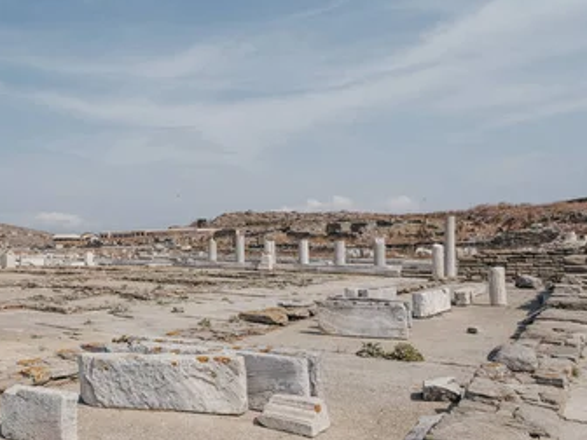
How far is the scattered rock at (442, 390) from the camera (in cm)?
551.2
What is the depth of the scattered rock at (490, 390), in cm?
469.9
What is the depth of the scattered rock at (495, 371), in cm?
529.7
